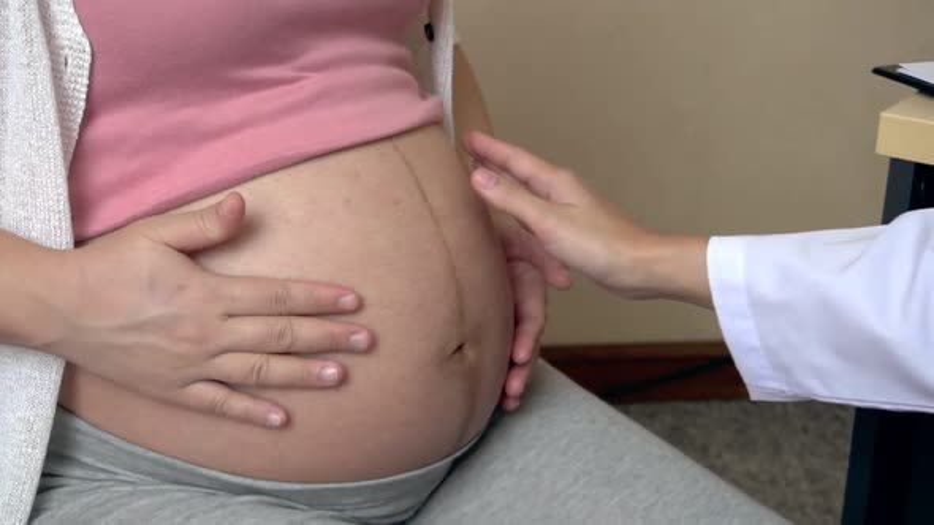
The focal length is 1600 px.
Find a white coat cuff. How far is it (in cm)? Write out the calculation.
Pixel: (741, 320)
Edges: (716, 237), (766, 400)
Size in pixels = sqrt((766 - 716)^2 + (400 - 237)^2) = 170 px
Physical size ≈ 10.5 cm
Distance = focal length * physical size / size in pixels = 1600 * 10.5 / 170 = 98.8 cm
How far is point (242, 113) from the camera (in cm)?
98.8
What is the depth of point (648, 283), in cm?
101.1
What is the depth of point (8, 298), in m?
0.907
